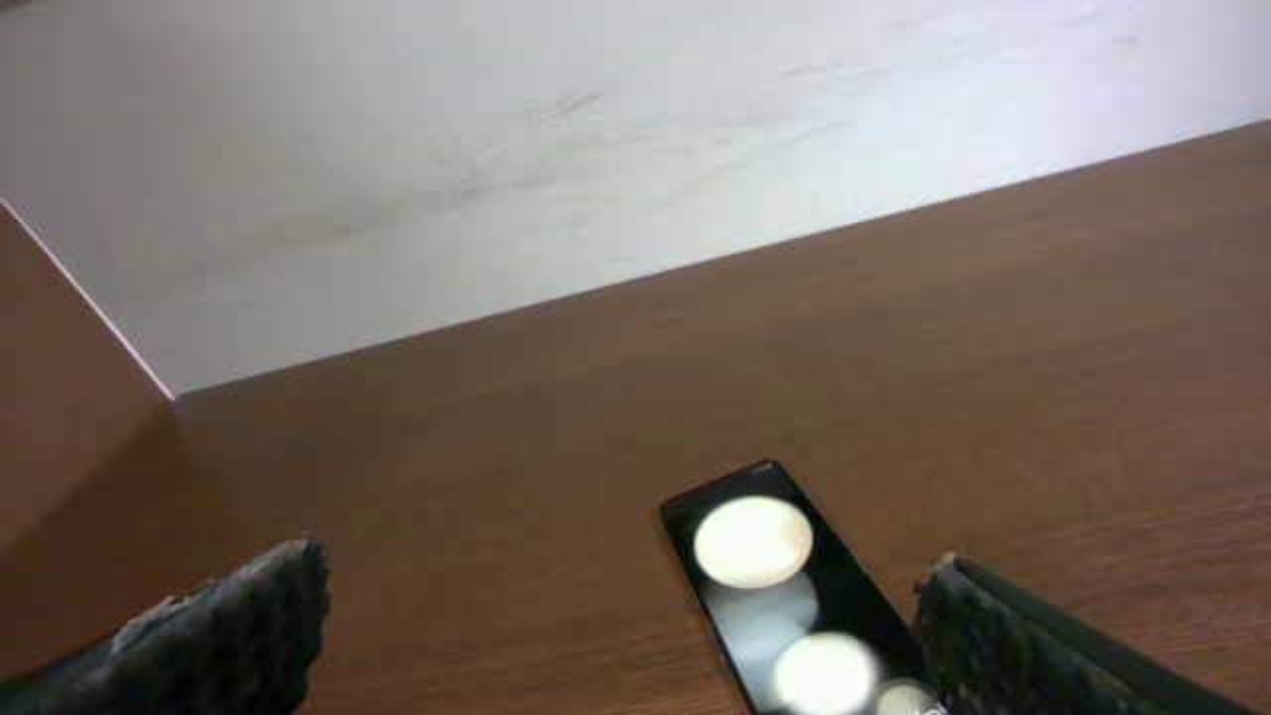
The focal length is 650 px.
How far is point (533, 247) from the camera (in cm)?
61.9
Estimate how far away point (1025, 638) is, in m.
0.075
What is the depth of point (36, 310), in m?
0.596
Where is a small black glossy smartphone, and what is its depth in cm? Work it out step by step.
Position in the image: (823, 654)
Opposite edges: (721, 645), (866, 575)
Span in pixels = sqrt((866 - 721)^2 + (645 - 575)^2) = 161 px
Physical span: about 7.0 cm
Distance from the camera = focal length * physical span / span in pixels = 650 * 7.0 / 161 = 28.3 cm
